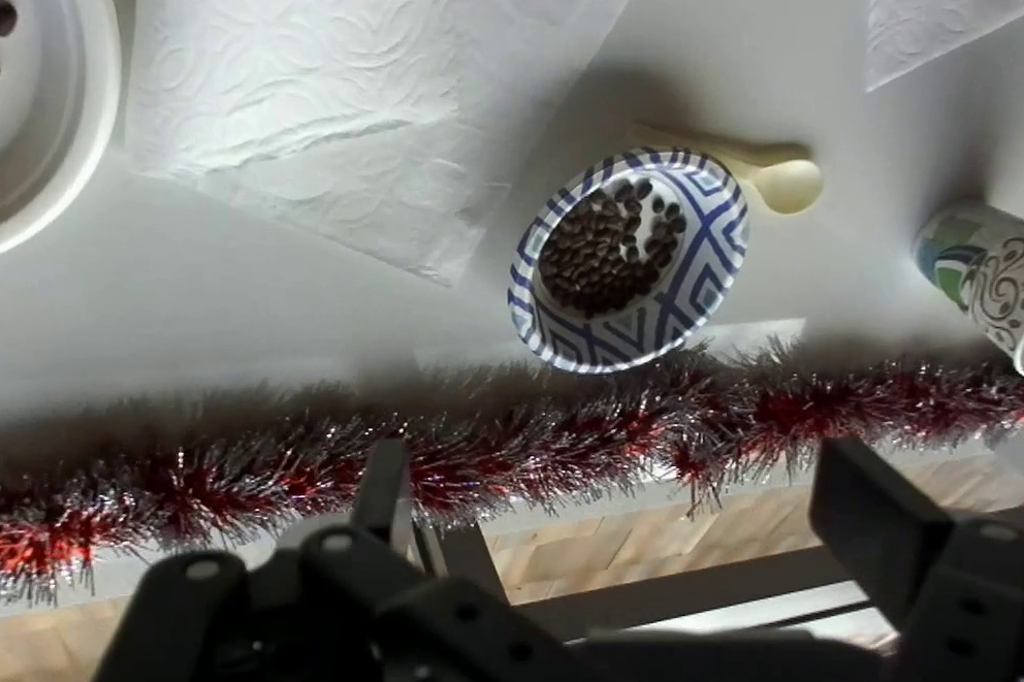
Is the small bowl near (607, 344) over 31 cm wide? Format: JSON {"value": false}
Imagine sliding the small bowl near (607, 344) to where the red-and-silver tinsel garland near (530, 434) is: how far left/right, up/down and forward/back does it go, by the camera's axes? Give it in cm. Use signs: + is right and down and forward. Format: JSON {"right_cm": -5, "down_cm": 6, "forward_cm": 4}
